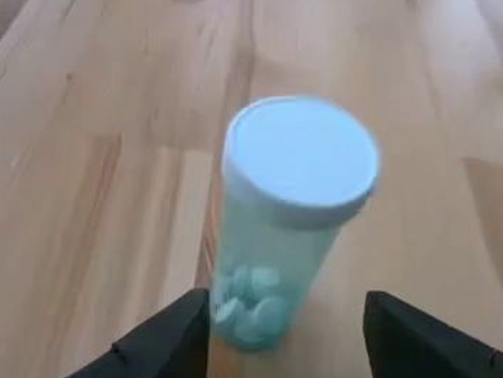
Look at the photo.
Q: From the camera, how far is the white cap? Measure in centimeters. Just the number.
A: 7.7
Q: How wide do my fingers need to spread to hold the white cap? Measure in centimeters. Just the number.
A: 2.6
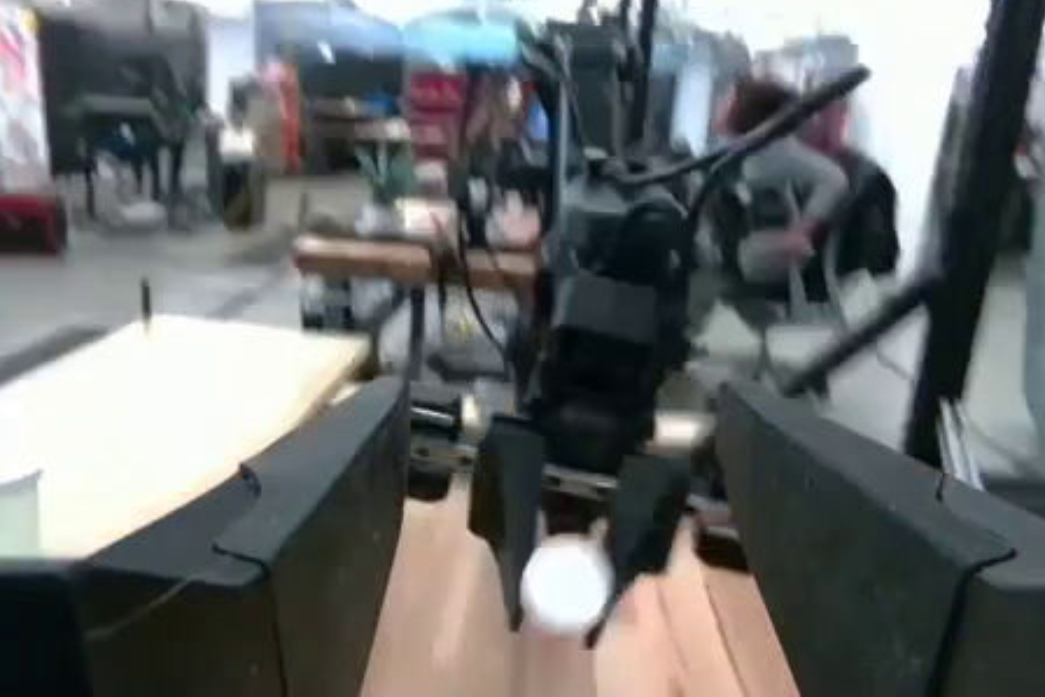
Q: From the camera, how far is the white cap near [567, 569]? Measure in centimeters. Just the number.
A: 23.9
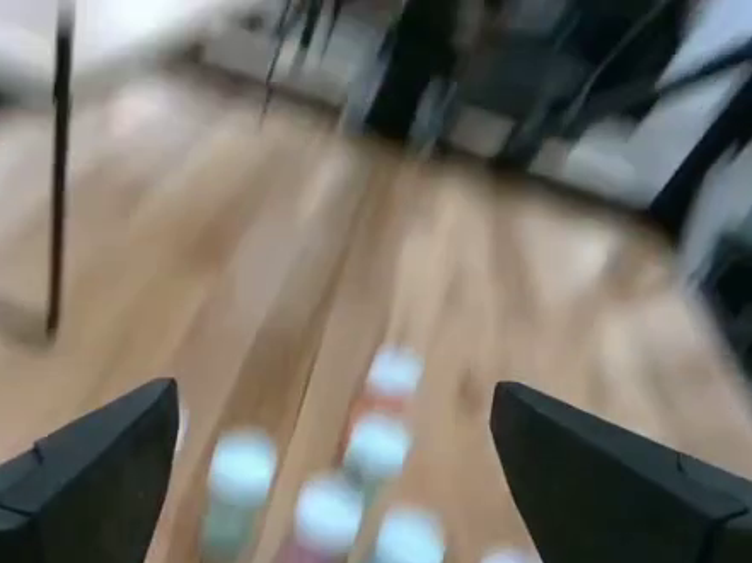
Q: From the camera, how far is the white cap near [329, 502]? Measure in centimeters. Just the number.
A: 22.3
